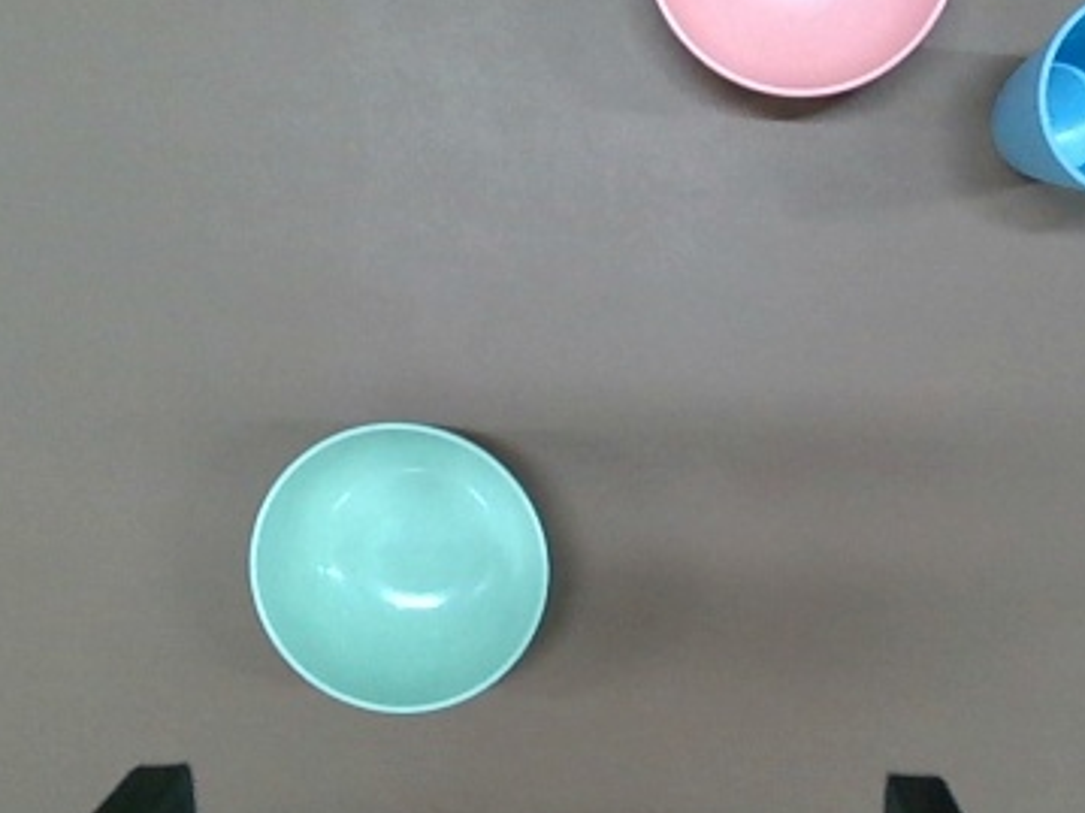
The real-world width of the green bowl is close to 136 millimetres.
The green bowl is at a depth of 575 millimetres.
